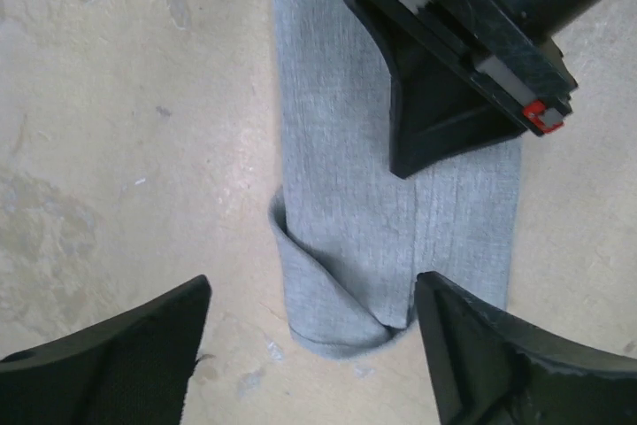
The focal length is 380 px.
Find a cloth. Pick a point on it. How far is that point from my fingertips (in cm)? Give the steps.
Where the fingertips would meet: pixel (318, 280), depth ≈ 14.8 cm
Cloth: pixel (370, 227), depth ≈ 24.2 cm
Ahead = object depth − fingertip depth = 24.2 − 14.8 = 9.4 cm
Right of the fingertips ≈ 2.8 cm
Down from the fingertips ≈ -1.7 cm
Distance = √(ahead² + right² + down²) = √(9.4² + 2.8² + (-1.7)²) = 10.0 cm
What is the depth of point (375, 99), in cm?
21.7
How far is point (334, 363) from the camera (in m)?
0.29
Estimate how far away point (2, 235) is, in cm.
29.3
